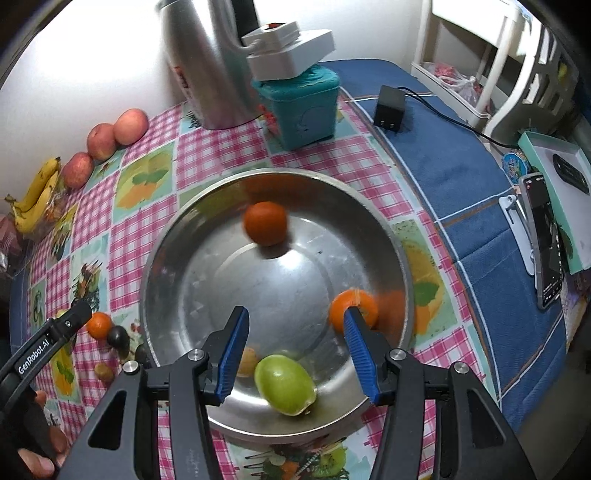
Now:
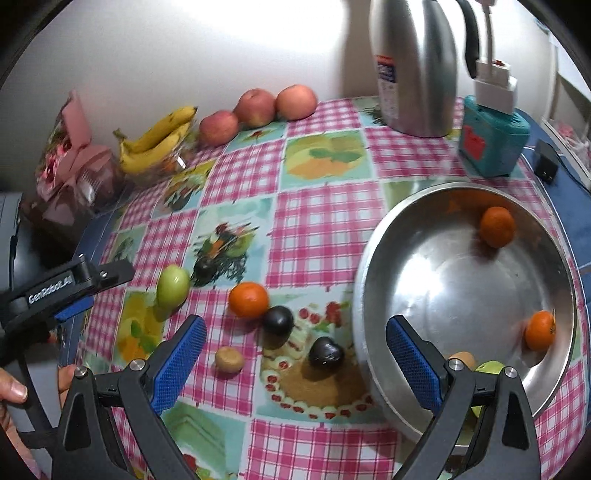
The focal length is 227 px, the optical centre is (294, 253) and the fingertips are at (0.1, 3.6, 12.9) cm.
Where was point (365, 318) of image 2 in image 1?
[149, 329]
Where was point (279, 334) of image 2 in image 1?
[121, 347]
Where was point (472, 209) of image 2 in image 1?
[260, 194]
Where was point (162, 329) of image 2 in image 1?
[72, 361]
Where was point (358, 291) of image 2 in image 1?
[142, 308]
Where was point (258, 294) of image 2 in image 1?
[101, 320]
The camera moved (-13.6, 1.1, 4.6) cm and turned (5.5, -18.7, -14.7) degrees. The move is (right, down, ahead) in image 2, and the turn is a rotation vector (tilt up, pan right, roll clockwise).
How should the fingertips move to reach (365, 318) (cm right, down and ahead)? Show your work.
In image 1: (149, 329)
Lens distortion: too large to triangulate
Depth ≈ 15.1 cm
Right of the camera ≈ 5.0 cm
Down from the camera ≈ 4.6 cm
From the fingertips = (right, down, depth) - fingertips = (5.0, 4.6, 15.1) - (0.1, 3.6, 12.9) = (4.9, 1.0, 2.2) cm
Between the fingers? no
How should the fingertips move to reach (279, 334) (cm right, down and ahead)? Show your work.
In image 1: (121, 347)
Lens distortion: too large to triangulate
Depth ≈ 17.6 cm
Right of the camera ≈ -1.2 cm
Down from the camera ≈ 6.5 cm
From the fingertips = (right, down, depth) - fingertips = (-1.2, 6.5, 17.6) - (0.1, 3.6, 12.9) = (-1.3, 2.9, 4.7) cm
Between the fingers? no
